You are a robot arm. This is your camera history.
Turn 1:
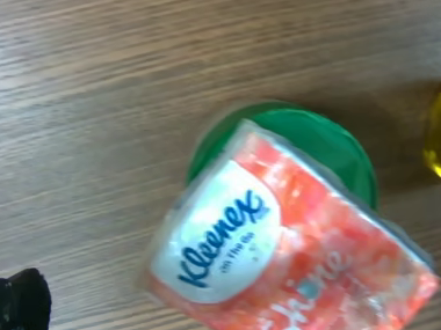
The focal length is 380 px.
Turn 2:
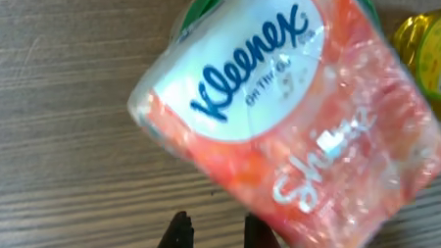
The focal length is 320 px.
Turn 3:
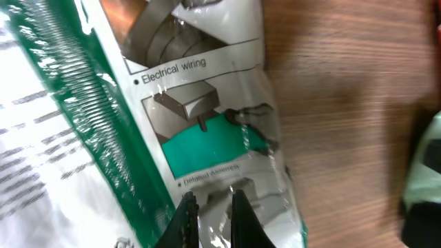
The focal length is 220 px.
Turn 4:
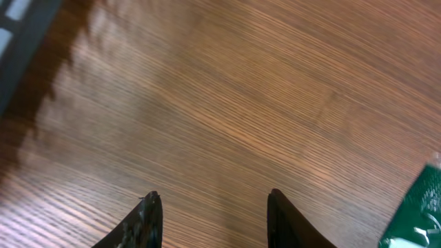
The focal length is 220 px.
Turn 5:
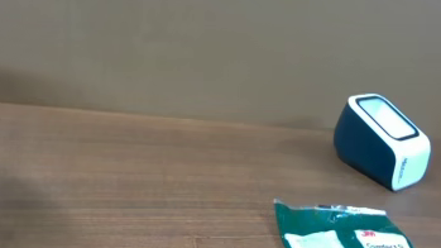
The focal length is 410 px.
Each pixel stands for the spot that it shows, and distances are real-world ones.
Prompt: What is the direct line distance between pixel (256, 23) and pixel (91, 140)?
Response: About 28.0 cm

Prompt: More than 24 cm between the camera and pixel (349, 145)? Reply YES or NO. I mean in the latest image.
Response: YES

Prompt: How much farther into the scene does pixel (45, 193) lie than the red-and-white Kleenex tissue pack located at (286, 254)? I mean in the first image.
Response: About 11.0 cm

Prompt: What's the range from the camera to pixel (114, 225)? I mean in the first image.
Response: About 21.6 cm

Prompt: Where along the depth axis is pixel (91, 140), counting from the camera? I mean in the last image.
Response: About 51.9 cm

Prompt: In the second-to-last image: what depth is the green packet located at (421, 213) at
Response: About 26.0 cm

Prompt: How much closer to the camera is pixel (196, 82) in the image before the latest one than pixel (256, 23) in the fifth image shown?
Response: 36.2 cm

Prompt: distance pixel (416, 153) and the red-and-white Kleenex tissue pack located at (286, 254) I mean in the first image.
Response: About 15.0 cm

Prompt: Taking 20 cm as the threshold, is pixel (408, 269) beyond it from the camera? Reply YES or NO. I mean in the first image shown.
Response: NO

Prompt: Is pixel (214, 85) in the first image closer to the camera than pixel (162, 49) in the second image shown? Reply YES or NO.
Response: NO

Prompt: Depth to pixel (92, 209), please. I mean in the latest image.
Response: About 39.2 cm

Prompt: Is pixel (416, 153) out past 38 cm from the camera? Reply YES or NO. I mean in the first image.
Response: NO

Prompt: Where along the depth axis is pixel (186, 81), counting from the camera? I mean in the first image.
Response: About 20.0 cm

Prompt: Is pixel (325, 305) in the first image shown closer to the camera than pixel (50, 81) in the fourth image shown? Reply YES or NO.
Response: YES

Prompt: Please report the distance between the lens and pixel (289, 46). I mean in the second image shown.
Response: About 6.6 cm

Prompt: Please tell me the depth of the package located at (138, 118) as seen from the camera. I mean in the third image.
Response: About 8.1 cm

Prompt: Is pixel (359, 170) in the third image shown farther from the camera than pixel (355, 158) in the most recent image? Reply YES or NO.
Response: NO

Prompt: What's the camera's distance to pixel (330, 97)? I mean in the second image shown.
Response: About 7.3 cm

